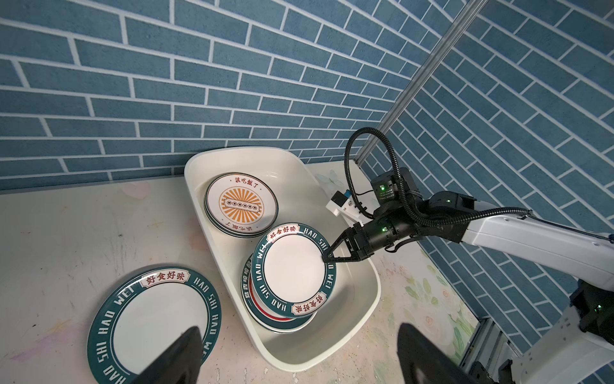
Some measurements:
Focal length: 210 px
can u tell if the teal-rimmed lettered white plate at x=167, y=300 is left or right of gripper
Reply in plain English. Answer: To reach the teal-rimmed lettered white plate at x=167, y=300, the hand has to go left.
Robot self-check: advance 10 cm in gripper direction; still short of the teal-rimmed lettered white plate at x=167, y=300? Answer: Yes
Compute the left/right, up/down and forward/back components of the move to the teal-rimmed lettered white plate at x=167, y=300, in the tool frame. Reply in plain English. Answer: In the end effector's own frame, reaching the teal-rimmed lettered white plate at x=167, y=300 takes a move of 22.9 cm to the left, 21.7 cm down and 21.6 cm forward.
